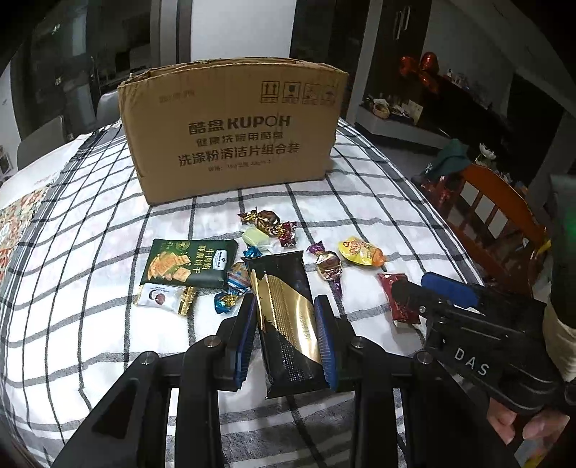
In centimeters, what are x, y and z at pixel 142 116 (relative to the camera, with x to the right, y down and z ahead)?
(-13.2, -11.9, 14.8)

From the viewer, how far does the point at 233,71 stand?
0.484 feet

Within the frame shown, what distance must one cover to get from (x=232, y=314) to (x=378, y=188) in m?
0.26

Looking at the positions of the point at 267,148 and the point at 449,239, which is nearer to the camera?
the point at 267,148

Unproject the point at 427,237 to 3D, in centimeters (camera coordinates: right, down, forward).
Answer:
(18.5, -1.0, 24.6)

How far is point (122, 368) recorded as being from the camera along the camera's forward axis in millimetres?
120

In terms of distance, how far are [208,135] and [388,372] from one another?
0.23 m

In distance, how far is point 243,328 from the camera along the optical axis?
9.0 cm

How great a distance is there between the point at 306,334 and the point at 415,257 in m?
0.18

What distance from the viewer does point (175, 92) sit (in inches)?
5.64

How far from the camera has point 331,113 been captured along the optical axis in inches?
8.34

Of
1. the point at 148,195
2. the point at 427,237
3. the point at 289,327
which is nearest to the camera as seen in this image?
the point at 289,327

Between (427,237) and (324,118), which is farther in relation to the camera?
(427,237)

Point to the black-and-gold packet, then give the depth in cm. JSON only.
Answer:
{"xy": [286, 316], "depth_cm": 11.1}

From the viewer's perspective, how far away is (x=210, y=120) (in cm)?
17.9

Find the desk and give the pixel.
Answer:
(90, 288)

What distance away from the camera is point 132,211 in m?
0.23

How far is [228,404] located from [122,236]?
205 millimetres

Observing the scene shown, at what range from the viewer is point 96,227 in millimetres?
205
